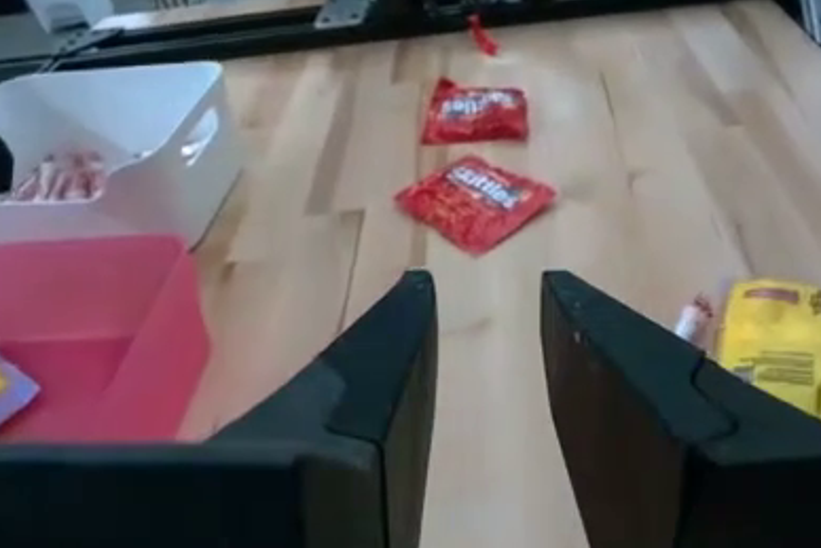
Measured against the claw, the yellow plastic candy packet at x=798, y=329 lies right.
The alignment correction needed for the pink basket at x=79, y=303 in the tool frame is 20.9cm left and 14.3cm down.
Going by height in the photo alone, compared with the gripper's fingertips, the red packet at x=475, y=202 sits higher.
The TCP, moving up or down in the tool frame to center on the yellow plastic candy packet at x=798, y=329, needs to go 11.6cm down.
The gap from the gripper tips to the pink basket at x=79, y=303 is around 35.1cm.
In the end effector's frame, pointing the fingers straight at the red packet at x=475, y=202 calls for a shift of 2.0cm right and 11.0cm down.
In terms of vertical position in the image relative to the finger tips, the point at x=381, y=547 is further down.
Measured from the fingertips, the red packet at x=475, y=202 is 33.7cm away.
